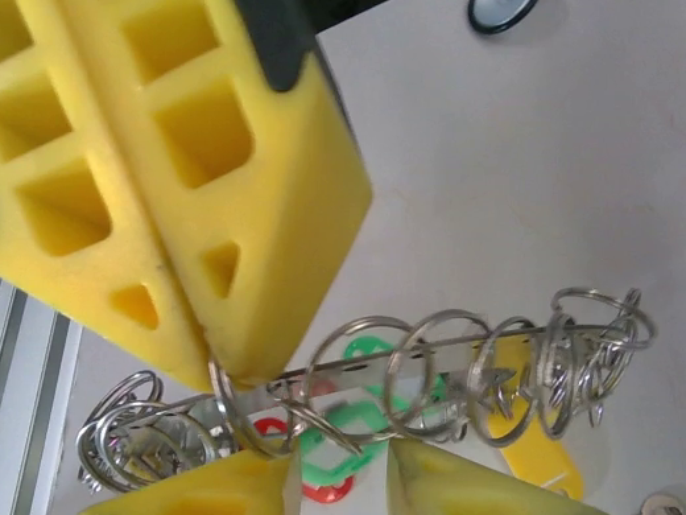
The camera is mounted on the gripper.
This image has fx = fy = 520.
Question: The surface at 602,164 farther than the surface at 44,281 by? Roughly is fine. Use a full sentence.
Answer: The extra depth of the surface at 602,164 over the surface at 44,281 is 19 cm.

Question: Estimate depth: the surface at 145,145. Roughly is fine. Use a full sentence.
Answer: The distance from the camera to the surface at 145,145 is 6 cm.

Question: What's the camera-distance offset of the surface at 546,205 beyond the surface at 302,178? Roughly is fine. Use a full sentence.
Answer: The distance from the camera to the surface at 546,205 exceeds that to the surface at 302,178 by 19 cm.

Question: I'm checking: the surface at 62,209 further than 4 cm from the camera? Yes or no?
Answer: Yes.

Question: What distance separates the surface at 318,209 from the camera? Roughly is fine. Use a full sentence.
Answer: The surface at 318,209 lies at roughly 6 cm from the camera.

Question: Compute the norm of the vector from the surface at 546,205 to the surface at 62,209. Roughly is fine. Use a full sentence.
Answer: Measured point to point, the surface at 546,205 and the surface at 62,209 are 23 cm apart.

